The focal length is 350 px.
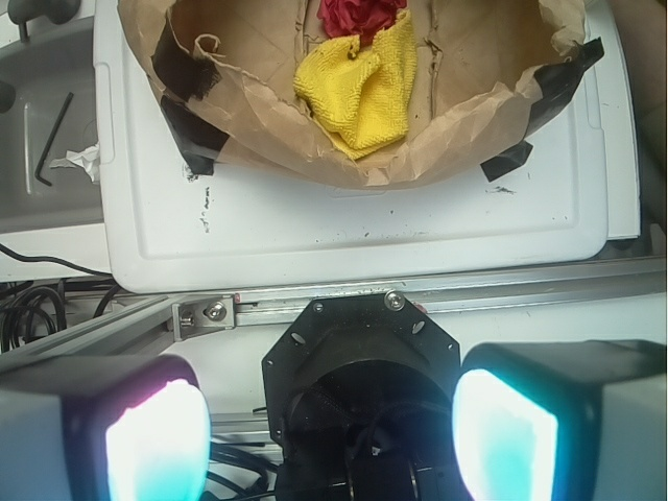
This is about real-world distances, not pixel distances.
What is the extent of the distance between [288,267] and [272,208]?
48 millimetres

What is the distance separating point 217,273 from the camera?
275 mm

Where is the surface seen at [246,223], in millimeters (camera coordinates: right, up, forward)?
(-56, 25, 273)

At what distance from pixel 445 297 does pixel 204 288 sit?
7.59 inches

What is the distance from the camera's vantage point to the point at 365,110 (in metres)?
0.25

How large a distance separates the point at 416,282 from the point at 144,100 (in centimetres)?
26.8

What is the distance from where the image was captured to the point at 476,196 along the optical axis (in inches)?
10.40

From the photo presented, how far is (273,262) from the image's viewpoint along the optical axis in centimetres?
27.1

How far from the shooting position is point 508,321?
27.4 cm

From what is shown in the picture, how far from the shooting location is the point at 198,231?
0.905 feet

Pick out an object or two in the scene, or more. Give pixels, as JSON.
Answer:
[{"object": "aluminium rail", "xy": [273, 313]}, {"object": "Allen key", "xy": [51, 136]}, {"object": "black robot base mount", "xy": [360, 360]}]

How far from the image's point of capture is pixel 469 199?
0.27m

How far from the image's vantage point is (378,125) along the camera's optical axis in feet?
0.82

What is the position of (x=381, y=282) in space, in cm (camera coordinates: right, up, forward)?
(5.0, -2.2, 27.1)

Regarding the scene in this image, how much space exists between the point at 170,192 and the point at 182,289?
0.08m
